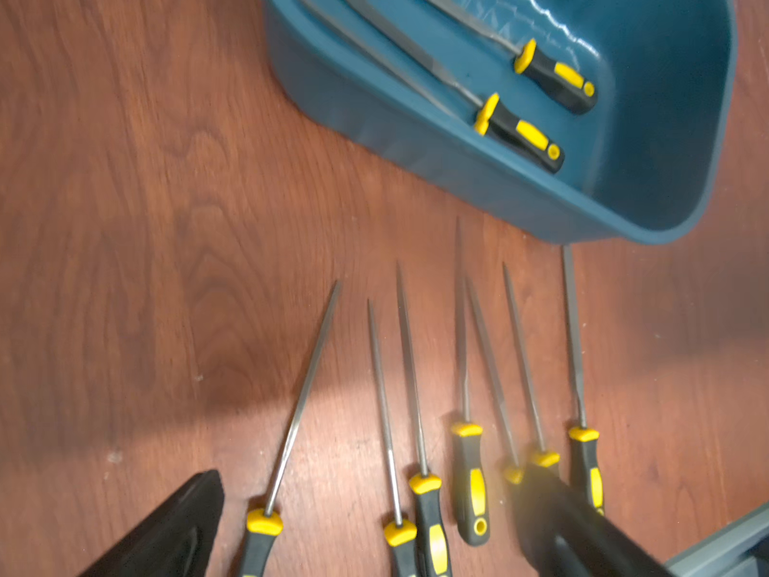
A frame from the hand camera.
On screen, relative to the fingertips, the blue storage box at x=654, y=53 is higher.
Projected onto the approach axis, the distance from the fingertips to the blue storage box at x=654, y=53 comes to 19 centimetres.
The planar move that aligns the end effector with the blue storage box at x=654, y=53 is 18 centimetres right and 12 centimetres up.
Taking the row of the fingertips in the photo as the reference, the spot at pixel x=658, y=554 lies below it.
